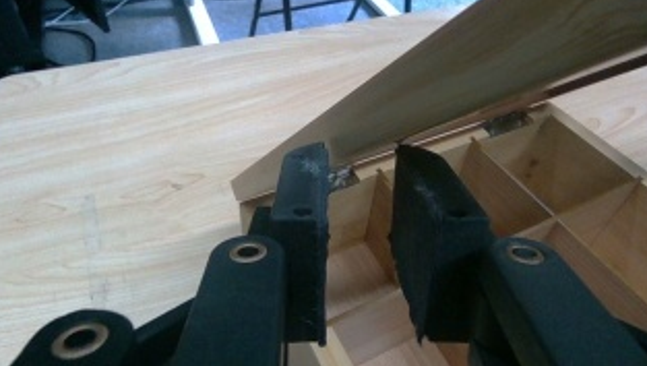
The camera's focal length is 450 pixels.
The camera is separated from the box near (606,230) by 286 mm.
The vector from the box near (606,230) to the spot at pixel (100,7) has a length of 1501 mm.
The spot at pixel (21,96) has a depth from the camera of 403 mm.
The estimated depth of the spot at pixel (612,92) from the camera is 458 mm.
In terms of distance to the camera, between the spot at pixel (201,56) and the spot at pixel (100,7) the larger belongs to the spot at pixel (100,7).
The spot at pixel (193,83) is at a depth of 430 mm.
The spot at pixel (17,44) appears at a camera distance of 1271 mm.
